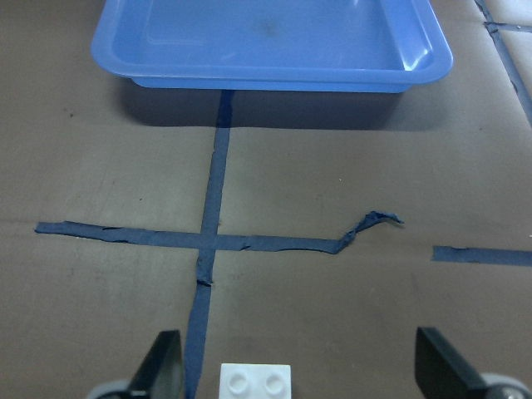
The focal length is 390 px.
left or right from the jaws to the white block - left
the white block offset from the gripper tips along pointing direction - 0.9 cm
